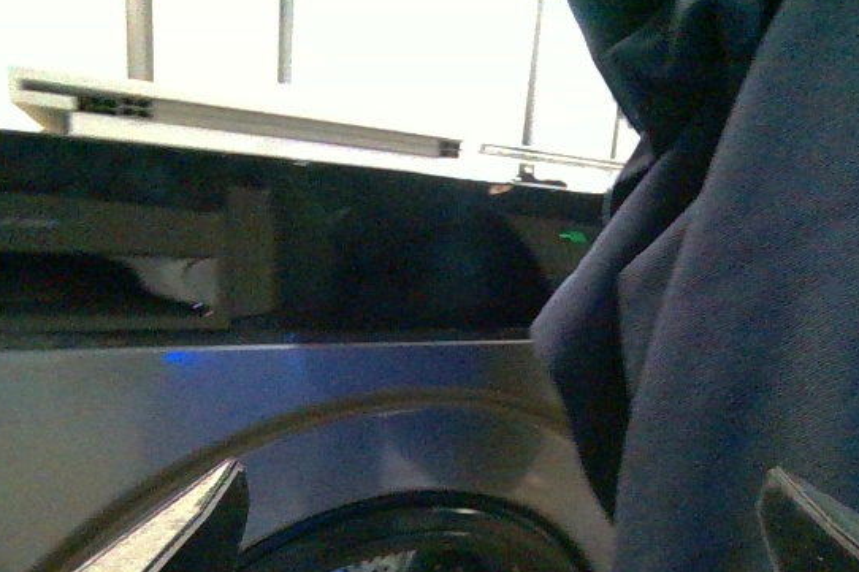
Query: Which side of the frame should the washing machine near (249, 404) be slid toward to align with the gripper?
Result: right
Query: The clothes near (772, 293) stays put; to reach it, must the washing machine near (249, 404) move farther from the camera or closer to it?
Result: closer
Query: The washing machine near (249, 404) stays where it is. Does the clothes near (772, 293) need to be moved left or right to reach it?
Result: left
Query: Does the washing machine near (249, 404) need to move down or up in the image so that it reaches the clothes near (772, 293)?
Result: up
